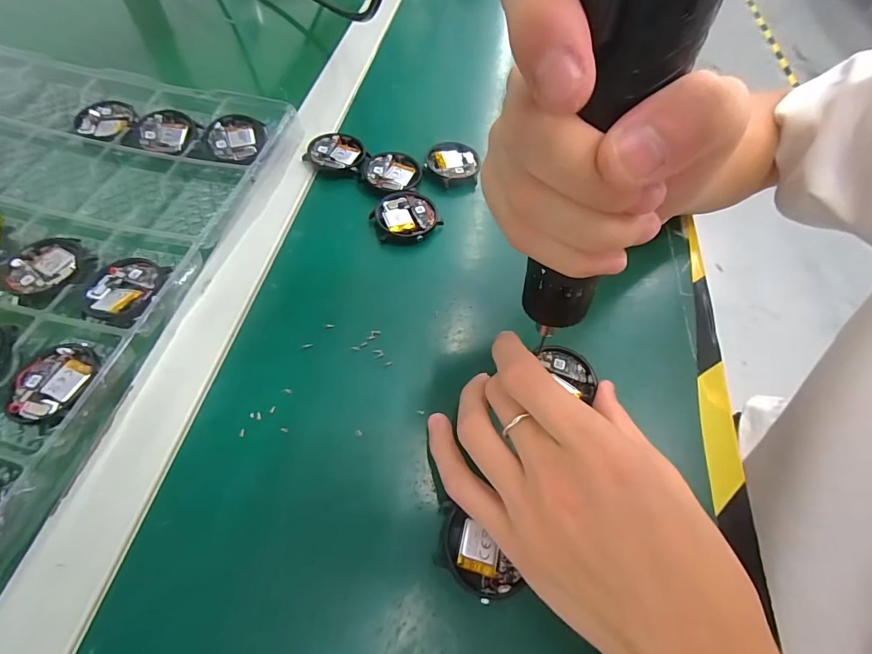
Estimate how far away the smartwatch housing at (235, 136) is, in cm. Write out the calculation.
Edge pixels: (204, 139), (266, 139)
True span ≈ 4.8 cm
Span in the image = 266 − 204 = 62 px
Focal length ≈ 400 px
Depth = focal length × true span ÷ span in the image = 400 × 4.8 ÷ 62 = 31.0 cm
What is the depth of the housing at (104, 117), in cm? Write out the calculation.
Edge pixels: (73, 120), (136, 120)
True span ≈ 5.1 cm
Span in the image = 136 − 73 = 63 px
Depth = focal length × true span ÷ span in the image = 400 × 5.1 ÷ 63 = 32.4 cm
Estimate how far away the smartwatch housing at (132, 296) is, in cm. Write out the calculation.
Edge pixels: (146, 258), (99, 321)
True span ≈ 4.7 cm
Span in the image = √((146 − 99)² + (321 − 258)²) = 79 px
Depth = focal length × true span ÷ span in the image = 400 × 4.7 ÷ 79 = 23.8 cm
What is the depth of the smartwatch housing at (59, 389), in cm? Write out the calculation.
Edge pixels: (81, 343), (22, 423)
True span ≈ 5.3 cm
Span in the image = √((81 − 22)² + (423 − 343)²) = 99 px
Depth = focal length × true span ÷ span in the image = 400 × 5.3 ÷ 99 = 21.4 cm
